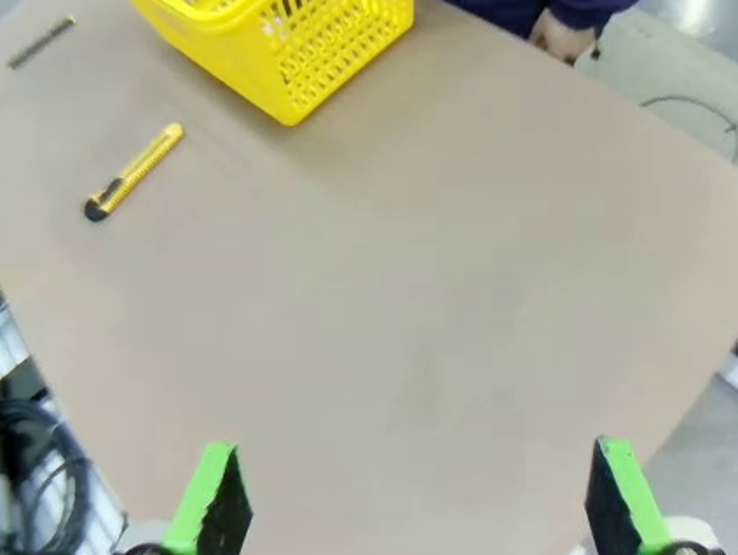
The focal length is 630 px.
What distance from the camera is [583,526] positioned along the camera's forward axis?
41.7cm

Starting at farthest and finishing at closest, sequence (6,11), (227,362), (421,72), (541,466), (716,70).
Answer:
(6,11) > (716,70) > (421,72) > (227,362) > (541,466)

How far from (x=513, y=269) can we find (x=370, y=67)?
0.29 m

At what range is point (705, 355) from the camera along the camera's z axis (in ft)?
1.47

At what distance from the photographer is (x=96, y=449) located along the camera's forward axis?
1.756 ft

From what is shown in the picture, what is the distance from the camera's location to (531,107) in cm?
58.6

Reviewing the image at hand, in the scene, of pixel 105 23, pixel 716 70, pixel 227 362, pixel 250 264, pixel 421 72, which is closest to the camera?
pixel 227 362

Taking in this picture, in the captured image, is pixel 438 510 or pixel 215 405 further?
pixel 215 405

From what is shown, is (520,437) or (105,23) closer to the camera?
(520,437)

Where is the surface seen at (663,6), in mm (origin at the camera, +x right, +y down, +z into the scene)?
(956, -888, 1791)

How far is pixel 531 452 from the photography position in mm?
450

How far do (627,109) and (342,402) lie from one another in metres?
0.38

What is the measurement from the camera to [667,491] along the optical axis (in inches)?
46.94

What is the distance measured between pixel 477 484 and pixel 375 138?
0.34 m

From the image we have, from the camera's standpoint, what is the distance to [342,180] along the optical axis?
0.60 metres

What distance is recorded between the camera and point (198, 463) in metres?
0.51

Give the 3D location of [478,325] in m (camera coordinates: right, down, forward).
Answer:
(0.088, 0.039, 0.504)

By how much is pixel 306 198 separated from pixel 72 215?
0.29 metres

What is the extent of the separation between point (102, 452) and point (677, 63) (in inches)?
71.80

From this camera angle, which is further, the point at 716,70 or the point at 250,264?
the point at 716,70

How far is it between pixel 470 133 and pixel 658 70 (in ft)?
4.64

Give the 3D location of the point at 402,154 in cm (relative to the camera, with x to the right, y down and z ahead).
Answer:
(3.1, -11.7, 59.6)

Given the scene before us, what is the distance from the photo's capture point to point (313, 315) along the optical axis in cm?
54.3
